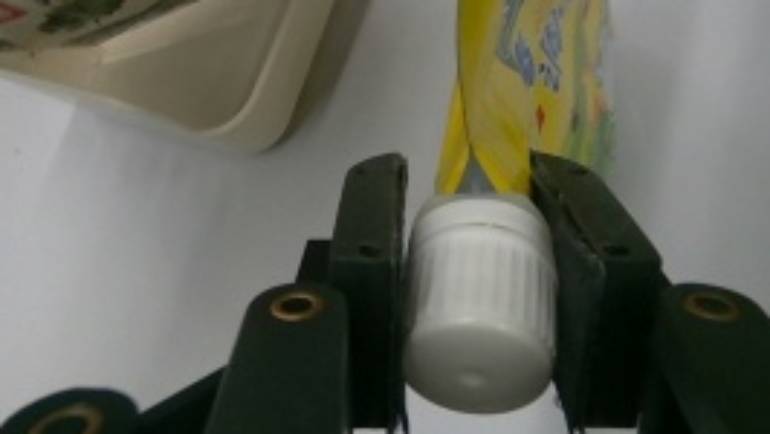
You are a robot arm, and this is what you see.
1. How wide must the gripper open to fit around the white cap at <481, 273>?
It measures about 1.8 centimeters.
2. Need to know how long the white cap at <481, 273> is before moving on.
That's around 2.9 centimeters.
